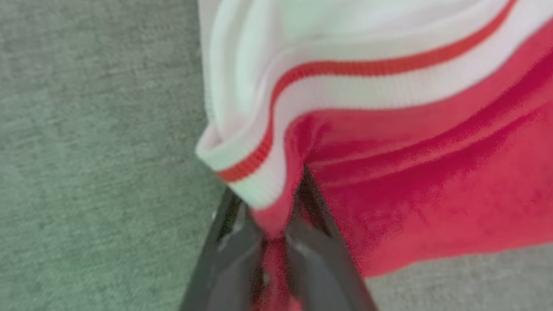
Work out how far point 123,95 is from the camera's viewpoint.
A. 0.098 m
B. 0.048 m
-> A.
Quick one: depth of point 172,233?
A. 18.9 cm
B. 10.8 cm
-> B.
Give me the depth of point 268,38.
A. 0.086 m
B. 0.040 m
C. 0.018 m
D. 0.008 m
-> A.
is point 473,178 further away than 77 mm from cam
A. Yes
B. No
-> A.
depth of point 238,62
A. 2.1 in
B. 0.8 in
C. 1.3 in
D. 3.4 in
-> D.
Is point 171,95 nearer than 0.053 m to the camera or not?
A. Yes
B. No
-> B.
